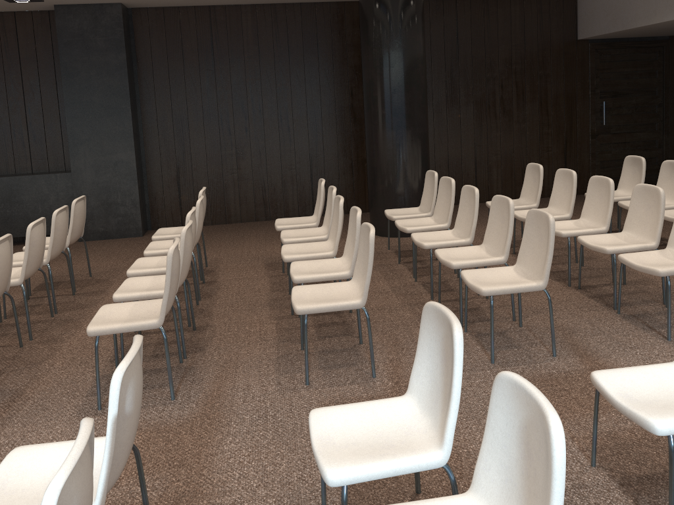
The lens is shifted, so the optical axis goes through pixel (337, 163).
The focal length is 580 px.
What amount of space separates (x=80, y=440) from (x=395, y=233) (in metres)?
5.82

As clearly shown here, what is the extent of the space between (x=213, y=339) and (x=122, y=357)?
0.65 metres

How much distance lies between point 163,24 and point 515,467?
763 cm

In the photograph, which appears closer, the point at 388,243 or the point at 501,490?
the point at 501,490

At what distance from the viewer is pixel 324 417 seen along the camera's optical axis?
2.26 m

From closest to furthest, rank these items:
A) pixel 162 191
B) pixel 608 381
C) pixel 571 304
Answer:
1. pixel 608 381
2. pixel 571 304
3. pixel 162 191

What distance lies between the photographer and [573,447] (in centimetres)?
274

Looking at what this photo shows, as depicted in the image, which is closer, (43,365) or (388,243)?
(43,365)

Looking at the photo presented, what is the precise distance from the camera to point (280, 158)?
8513mm

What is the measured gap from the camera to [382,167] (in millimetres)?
7056

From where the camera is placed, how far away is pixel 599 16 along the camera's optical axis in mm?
8405

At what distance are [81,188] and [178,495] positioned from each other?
598 cm

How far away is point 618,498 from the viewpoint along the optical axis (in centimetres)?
239

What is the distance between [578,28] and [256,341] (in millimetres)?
7296

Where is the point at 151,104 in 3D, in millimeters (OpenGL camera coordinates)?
(-2633, 840, -8170)

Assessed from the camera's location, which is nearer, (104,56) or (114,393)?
(114,393)

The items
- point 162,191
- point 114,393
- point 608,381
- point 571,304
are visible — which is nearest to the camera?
point 114,393

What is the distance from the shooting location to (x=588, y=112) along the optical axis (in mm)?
9153

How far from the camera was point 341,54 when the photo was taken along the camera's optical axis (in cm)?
850

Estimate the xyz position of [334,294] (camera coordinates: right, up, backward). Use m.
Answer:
(-0.01, -0.85, -3.75)

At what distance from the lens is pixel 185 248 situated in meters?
4.01

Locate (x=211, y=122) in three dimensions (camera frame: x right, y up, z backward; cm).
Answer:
(-181, 59, -832)

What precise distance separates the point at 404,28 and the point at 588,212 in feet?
9.68
